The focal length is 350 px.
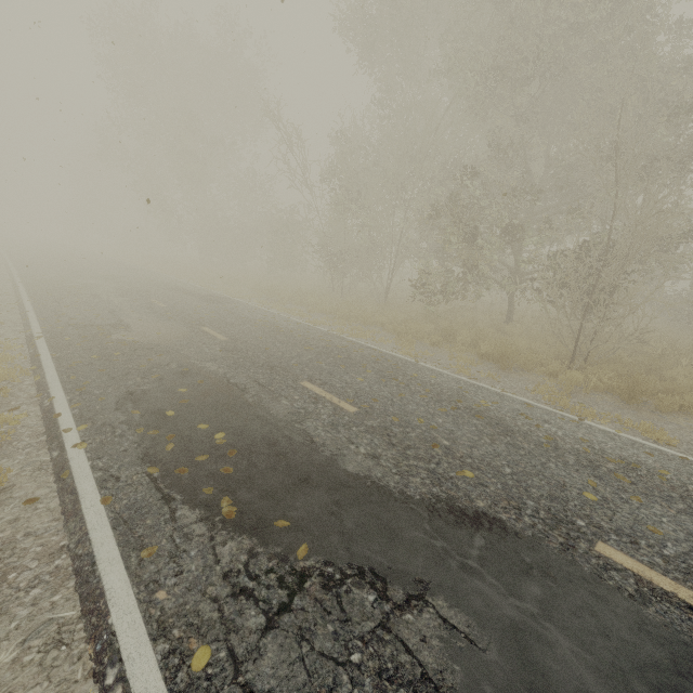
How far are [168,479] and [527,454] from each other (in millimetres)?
4816

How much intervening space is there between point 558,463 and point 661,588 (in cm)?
188

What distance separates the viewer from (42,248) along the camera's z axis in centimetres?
3375

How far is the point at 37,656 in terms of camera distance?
7.93 feet

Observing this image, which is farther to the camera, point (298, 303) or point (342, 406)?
point (298, 303)

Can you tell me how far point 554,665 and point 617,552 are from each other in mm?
1571

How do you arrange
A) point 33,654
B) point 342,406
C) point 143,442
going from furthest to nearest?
point 342,406, point 143,442, point 33,654

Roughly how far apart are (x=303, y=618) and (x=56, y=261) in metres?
30.2

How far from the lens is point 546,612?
2.78 metres

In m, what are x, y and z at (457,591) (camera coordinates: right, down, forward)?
(0.93, 2.05, 2.90)

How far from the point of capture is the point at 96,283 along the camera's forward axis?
16531mm

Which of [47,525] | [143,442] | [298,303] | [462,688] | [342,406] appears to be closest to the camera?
[462,688]

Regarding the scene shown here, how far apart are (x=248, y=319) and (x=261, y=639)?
10.2 m

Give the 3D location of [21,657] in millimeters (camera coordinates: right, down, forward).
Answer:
(-2263, 2165, 2410)

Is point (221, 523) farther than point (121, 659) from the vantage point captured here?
Yes

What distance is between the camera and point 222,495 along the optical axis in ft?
12.5

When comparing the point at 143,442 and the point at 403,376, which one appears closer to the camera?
the point at 143,442

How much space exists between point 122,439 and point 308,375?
3479 millimetres

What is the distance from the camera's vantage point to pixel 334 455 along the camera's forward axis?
461 cm

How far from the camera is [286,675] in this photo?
7.53 ft

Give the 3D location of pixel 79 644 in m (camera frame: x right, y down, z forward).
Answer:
(-1.92, 2.15, 2.50)

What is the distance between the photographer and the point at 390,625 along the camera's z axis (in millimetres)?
2621

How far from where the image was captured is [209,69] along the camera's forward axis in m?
25.4
